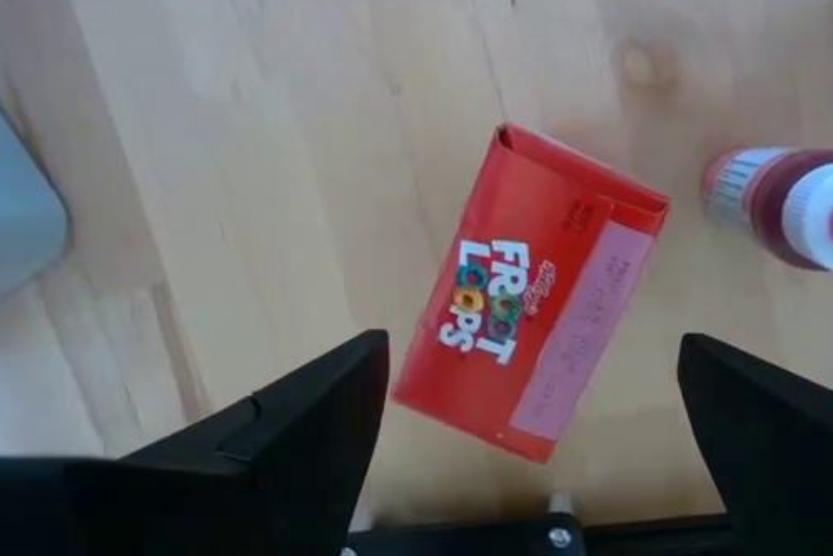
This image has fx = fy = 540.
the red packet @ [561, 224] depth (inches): 4.7
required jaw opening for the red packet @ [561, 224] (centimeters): 4.1
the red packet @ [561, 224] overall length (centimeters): 7.1
